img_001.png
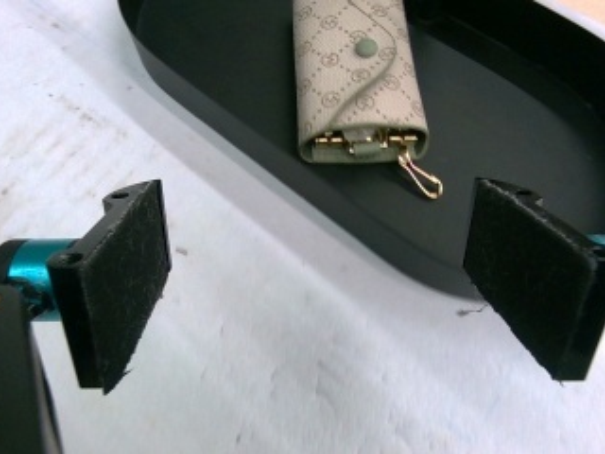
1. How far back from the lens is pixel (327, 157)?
approximately 19.9 cm
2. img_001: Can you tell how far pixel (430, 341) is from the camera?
approximately 17.6 cm
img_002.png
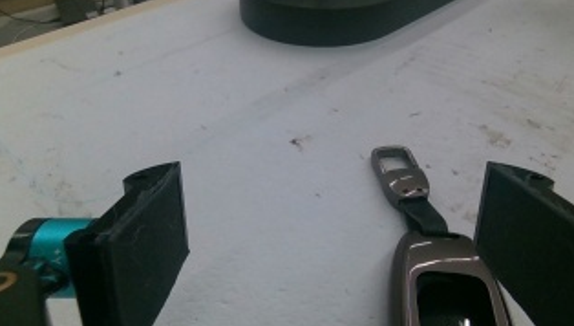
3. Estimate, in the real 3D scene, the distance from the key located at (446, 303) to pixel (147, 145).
approximately 17.6 cm
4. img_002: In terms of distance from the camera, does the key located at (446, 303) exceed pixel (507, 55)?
no
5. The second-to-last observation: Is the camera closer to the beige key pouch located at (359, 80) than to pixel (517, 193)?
no
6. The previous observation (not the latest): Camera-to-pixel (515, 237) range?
approximately 9.2 cm
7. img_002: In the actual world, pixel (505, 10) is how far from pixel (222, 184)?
approximately 34.8 cm
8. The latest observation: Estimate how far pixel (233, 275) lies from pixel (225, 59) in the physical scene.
approximately 19.4 cm
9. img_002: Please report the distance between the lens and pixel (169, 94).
approximately 27.3 cm
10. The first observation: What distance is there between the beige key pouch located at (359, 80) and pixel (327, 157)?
approximately 3.8 cm
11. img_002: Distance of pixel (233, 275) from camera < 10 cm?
no
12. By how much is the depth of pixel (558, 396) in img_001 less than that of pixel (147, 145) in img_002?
6.1 cm
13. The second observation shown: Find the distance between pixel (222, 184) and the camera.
approximately 20.6 cm
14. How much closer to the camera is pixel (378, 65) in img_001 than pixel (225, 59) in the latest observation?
12.0 cm
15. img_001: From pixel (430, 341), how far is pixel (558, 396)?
approximately 5.4 cm
